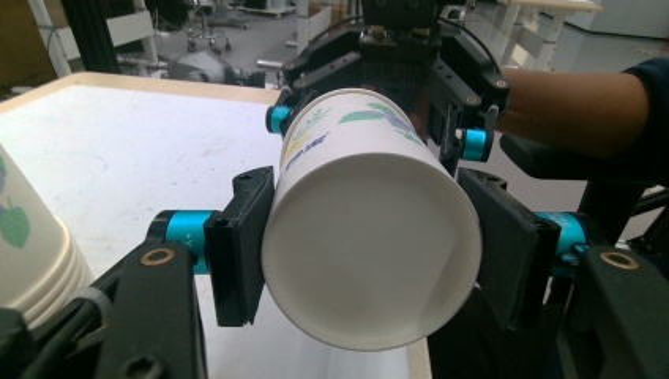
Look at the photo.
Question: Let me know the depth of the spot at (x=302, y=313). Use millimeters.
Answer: approx. 87mm

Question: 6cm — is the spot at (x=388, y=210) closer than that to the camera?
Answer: nope

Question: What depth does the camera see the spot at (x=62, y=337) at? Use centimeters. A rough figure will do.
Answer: approx. 5cm

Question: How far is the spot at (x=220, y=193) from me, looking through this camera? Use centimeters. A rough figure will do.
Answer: approx. 34cm

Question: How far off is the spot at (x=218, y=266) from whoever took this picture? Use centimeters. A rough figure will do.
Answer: approx. 8cm

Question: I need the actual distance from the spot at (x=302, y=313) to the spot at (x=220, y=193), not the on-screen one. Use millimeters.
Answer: approx. 273mm

